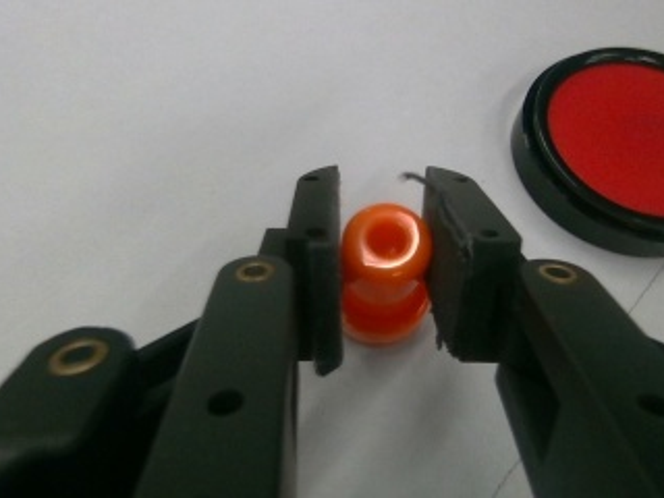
1. which is nearer, point <486, 322> or the disc located at <644, 146>
Tell me briefly.
Point <486, 322>.
2. how much farther is point <142, 333> compared to point <469, 310>
(Unit: mm) Answer in a sentence.
Point <142, 333> sits 36 millimetres further back.
3. How far apart are point <486, 322> and the disc located at <644, 146> in real space, point to point (mm)? Answer in a sentence.
That's roughly 85 millimetres.
4. what's the real distance point <42, 254> to point <650, 102>
(Unit: mm) Tell me briefly.
Somewhere around 181 millimetres.
5. Tell me if point <42, 254> is beyond 200 millimetres from the camera. Write 1 for yes and 0 for no.
0
6. What is the depth value of point <434, 343> (mm)? Answer in a sentence.
It's 114 millimetres away.
7. need distance point <600, 270> to point <469, 310>
(Unit: mm) Answer in a sentence.
My estimate is 64 millimetres.
8. From the camera, how far is point <650, 102> (mm)? Tell me briefly.
Approximately 130 millimetres.
